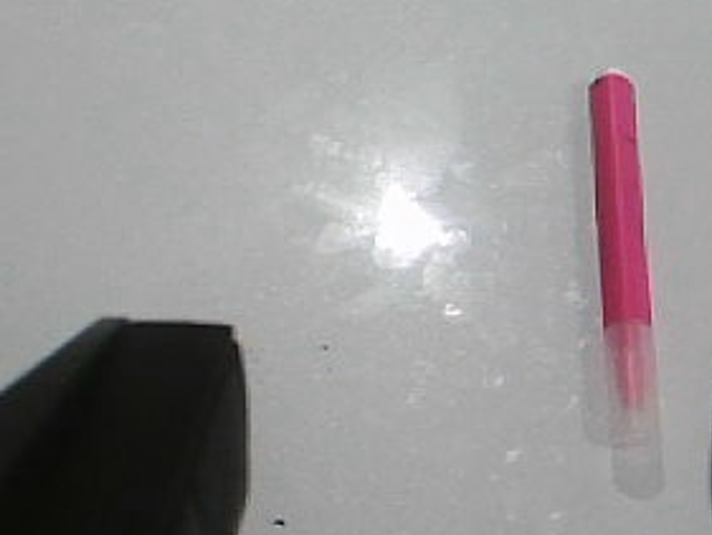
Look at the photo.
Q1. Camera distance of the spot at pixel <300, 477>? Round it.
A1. 0.38 m

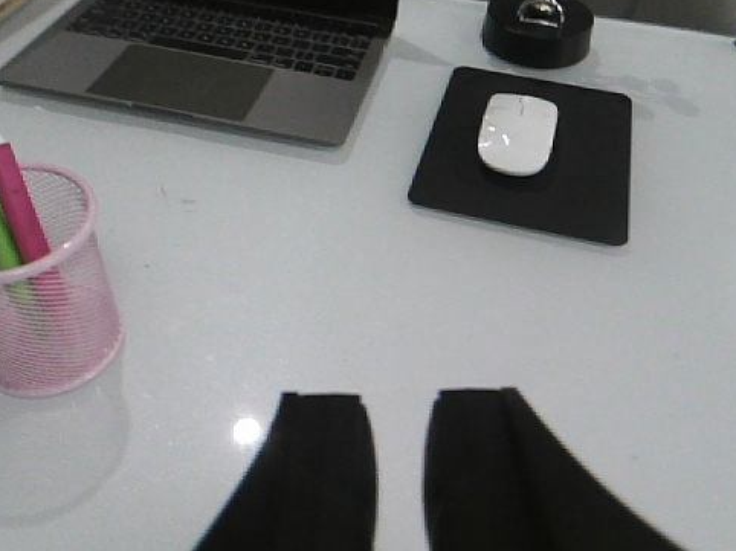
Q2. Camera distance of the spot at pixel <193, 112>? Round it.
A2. 0.62 m

